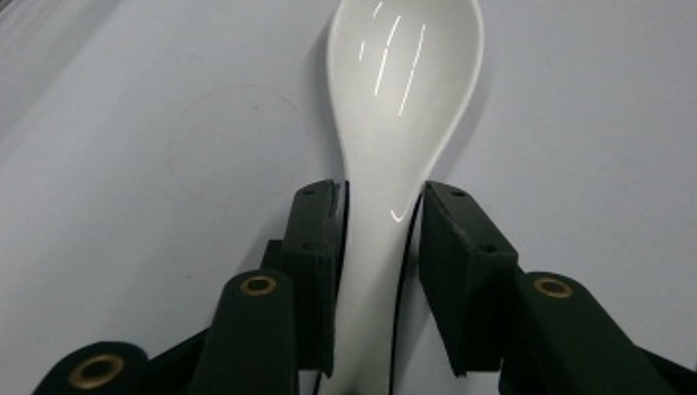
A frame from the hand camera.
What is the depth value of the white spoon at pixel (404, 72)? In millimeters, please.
114 millimeters

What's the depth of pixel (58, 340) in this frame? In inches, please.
4 inches

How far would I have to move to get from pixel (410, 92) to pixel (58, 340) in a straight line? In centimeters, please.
11 centimeters

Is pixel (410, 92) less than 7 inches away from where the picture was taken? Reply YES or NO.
YES

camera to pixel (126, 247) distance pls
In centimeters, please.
11 centimeters

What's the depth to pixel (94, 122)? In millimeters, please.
124 millimeters

